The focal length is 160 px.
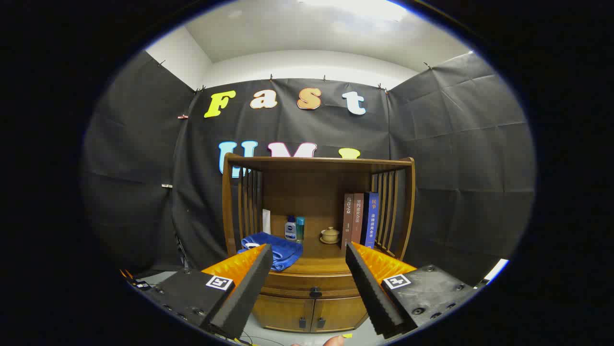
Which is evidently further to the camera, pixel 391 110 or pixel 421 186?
pixel 391 110

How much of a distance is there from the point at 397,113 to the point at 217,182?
1546 millimetres

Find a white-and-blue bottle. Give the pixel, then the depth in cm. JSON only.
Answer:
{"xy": [290, 228], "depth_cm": 66.8}

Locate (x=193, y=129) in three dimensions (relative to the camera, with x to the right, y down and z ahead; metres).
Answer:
(-1.014, -0.499, 1.007)

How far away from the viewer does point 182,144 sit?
97.3 cm

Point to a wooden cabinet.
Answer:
[316,166]

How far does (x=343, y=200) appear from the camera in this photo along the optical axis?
28.59 inches

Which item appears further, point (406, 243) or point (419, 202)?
point (419, 202)

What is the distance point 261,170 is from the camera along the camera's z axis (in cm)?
64.0

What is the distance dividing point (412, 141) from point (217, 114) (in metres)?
1.555

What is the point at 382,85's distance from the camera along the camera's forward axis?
118.3cm

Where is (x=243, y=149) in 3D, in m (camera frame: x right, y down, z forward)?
(-0.482, -0.247, 1.032)

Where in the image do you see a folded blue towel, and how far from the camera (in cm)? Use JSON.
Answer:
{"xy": [276, 247], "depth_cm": 45.3}

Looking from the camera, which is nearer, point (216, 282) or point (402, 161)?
point (216, 282)

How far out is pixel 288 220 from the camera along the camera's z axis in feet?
2.207

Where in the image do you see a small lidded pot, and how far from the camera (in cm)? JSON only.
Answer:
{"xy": [330, 234], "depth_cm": 62.5}

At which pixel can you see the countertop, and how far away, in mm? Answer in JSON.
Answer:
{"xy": [319, 264], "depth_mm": 446}

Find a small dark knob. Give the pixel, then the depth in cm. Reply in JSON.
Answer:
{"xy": [315, 291], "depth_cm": 35.9}

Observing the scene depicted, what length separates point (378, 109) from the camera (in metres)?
1.116

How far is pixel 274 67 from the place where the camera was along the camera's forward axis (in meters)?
1.159

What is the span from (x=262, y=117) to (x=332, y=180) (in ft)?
2.560

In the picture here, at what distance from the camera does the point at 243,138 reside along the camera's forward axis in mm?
1038

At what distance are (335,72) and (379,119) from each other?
0.723m
